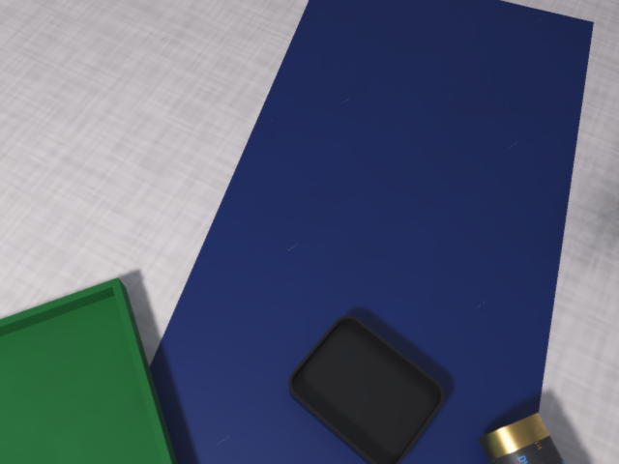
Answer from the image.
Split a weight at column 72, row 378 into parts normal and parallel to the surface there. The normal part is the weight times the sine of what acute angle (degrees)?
90
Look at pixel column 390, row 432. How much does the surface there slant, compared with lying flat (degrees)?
0
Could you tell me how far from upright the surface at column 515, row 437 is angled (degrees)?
73
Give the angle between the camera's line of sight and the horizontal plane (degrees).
65
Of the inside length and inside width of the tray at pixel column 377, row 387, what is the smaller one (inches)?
3
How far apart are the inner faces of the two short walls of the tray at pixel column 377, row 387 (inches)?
4
